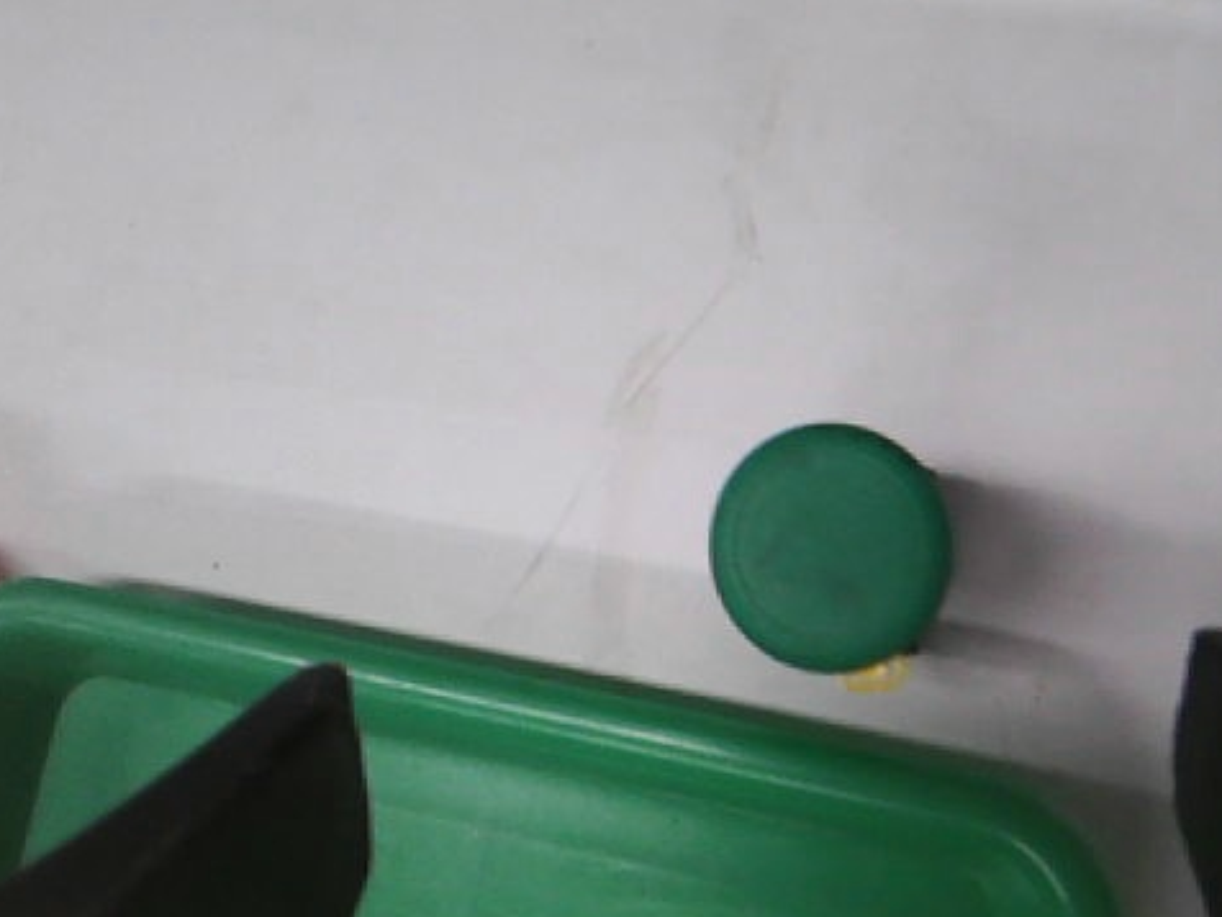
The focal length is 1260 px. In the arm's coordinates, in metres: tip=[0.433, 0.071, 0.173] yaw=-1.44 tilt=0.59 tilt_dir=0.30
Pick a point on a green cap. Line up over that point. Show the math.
Green cap: at (835, 545)
Where the gripper would land: (869, 709)
Error right in the image ≈ -0.001 m
Error up in the image ≈ 0.026 m
Image right, in the arm's axes = (cos(yaw), sin(yaw)) = (cos(-1.44), sin(-1.44)) = (0.130, -0.991)
Image up, in the arm's axes = (-sin(yaw), cos(yaw)) = (0.991, 0.130)
Move = error right × image right + error up × image up = -0.001 × (0.130, -0.991) + 0.026 × (0.991, 0.130) = (0.026, 0.004) m
New position = tip + move = (0.433, 0.071) + (0.026, 0.004) = (0.459, 0.075) m
Distance to move = √(0.026² + 0.004²) = 0.026 m
Lined up to begin with (within 0.02 m)? 0.026 ≥ 0.02, so no
